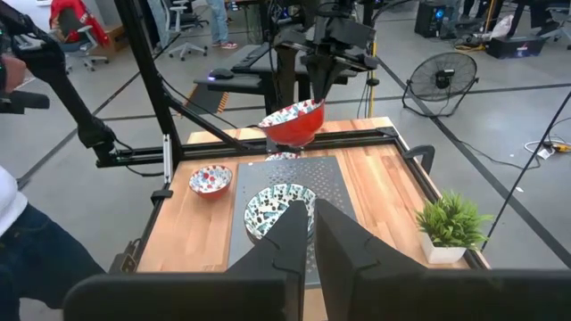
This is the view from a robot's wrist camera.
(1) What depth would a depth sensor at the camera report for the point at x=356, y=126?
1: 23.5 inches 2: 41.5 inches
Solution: 2
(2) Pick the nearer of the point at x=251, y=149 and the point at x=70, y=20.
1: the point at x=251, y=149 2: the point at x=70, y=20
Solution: 1
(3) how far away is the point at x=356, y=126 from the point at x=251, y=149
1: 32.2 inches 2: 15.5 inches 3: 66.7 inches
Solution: 2
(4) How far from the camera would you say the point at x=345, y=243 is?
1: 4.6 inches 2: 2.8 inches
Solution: 2
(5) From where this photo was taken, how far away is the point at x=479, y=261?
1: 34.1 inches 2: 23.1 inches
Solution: 2
